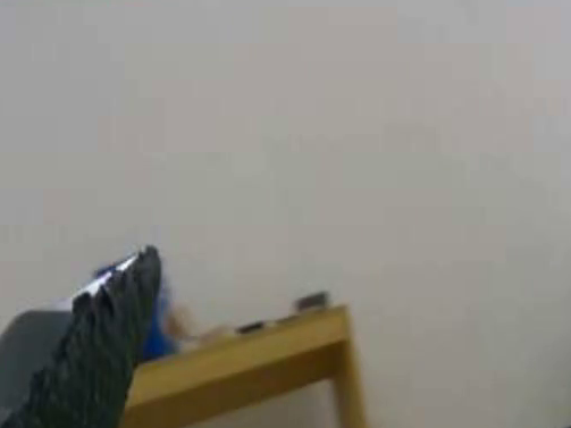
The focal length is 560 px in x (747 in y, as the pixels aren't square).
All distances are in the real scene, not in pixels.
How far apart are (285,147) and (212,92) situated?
392 millimetres

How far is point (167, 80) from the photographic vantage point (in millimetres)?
2693

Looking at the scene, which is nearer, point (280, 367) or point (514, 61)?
point (280, 367)

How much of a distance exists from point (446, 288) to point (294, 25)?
4.143 feet

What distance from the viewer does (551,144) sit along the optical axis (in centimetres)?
298.7

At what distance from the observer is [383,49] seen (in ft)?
9.554

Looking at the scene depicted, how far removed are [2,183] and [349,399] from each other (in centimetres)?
162.0

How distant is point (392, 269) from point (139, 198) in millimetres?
1223

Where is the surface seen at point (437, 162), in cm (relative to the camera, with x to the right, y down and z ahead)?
(80.4, -20.1, 285.8)

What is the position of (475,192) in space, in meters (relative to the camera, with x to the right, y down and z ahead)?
(1.013, -0.087, 2.866)

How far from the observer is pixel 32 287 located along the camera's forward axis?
2.444 metres

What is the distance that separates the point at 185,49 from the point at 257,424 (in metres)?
1.366

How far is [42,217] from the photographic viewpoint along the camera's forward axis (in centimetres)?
249.9

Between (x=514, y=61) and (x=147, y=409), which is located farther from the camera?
(x=514, y=61)

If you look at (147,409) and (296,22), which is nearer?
(147,409)

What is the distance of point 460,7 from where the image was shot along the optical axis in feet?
9.959

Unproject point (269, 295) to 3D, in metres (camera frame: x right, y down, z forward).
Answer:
(-0.066, 0.290, 2.608)

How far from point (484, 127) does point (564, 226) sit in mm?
615

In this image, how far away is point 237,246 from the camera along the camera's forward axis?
262.2 cm

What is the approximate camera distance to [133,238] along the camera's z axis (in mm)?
2518

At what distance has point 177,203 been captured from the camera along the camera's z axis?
2.609m
